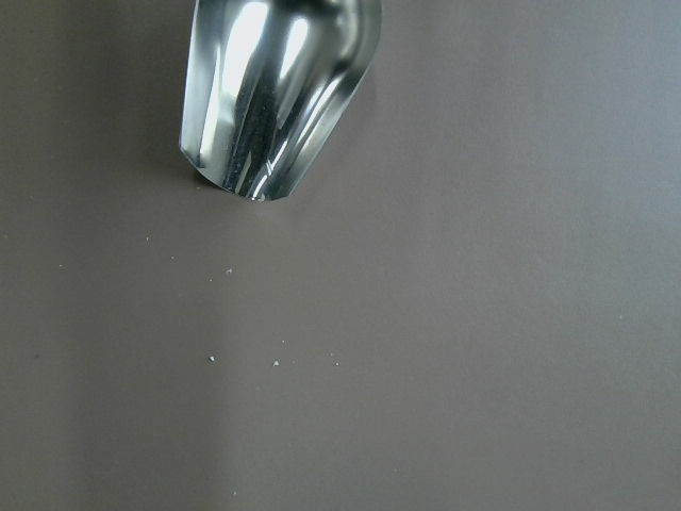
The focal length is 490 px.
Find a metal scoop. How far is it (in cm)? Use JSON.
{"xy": [278, 66], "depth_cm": 27.1}
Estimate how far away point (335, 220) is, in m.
0.301
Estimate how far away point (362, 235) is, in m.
0.303
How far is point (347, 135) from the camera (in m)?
0.298
